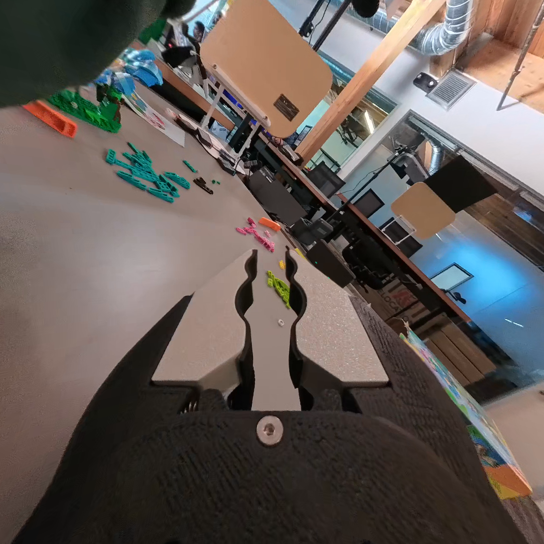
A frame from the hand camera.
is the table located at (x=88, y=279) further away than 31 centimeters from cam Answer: No.
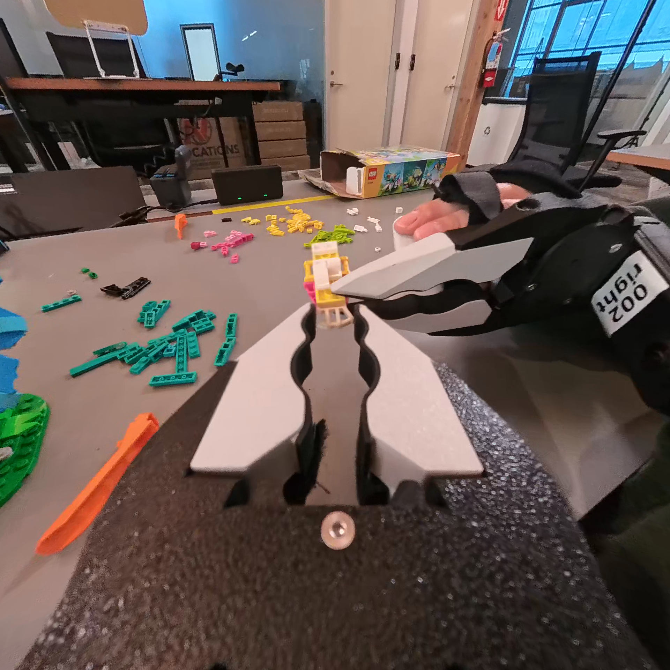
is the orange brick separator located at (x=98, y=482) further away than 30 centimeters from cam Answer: No.
